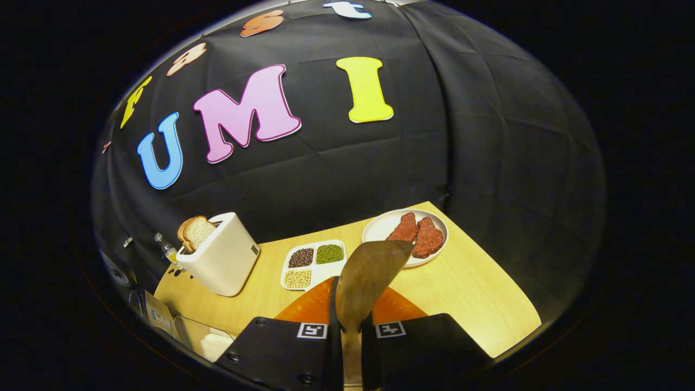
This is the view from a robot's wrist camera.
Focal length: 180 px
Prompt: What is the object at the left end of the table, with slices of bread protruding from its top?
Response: It is a white toaster.

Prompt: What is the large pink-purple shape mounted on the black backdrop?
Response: It is a cut-out of the letter M.

Prompt: Find the depth of the spot at x=484, y=123.
Response: 452 millimetres

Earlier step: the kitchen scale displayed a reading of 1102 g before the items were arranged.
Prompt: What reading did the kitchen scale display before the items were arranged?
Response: The kitchen scale displayed a reading of 1102 g.

Prompt: Which of the white toaster @ x=219, y=254 and the wooden table @ x=472, y=292 is the camera farther from?
Response: the white toaster

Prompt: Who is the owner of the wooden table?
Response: The photo cannot show this.

